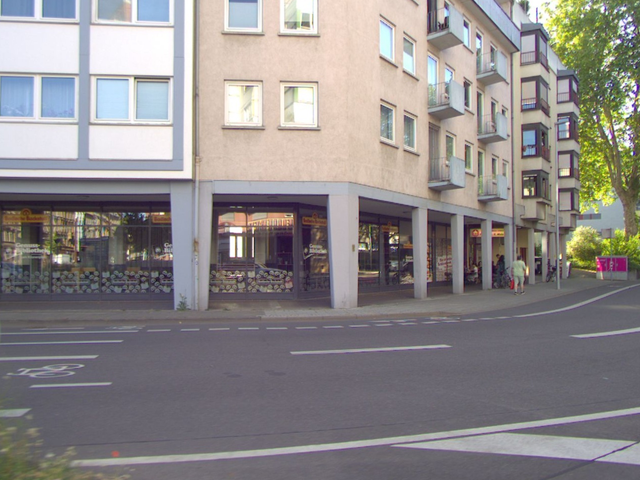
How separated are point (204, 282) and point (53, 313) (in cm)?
427

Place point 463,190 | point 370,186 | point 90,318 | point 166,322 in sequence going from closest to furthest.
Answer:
1. point 166,322
2. point 90,318
3. point 370,186
4. point 463,190

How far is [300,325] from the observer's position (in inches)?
409

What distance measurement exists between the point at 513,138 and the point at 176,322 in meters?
24.8

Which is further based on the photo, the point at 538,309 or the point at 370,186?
the point at 370,186

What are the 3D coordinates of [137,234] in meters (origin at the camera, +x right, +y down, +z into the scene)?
(-8.85, -0.26, 23.20)

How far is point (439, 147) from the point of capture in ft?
69.7

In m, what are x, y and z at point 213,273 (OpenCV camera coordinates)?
(-3.83, 1.14, 17.47)

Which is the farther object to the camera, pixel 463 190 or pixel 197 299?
pixel 463 190

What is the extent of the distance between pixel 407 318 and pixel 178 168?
7.56 metres

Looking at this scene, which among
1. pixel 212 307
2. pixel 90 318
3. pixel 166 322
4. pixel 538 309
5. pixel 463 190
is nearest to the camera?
pixel 166 322

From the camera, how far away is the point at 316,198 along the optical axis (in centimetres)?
1913

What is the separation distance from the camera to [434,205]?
899 inches

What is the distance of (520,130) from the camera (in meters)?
30.5

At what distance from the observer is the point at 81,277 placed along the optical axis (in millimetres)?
16811

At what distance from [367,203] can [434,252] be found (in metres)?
7.86

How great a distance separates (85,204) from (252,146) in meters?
9.24

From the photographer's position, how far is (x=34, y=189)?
15.9 meters

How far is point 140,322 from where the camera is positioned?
10.6m

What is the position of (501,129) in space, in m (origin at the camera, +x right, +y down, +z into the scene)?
(8.62, -5.09, 24.84)

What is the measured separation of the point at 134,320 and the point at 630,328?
10151mm

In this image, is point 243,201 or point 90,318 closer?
point 90,318

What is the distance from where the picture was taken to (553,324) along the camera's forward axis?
10550 millimetres
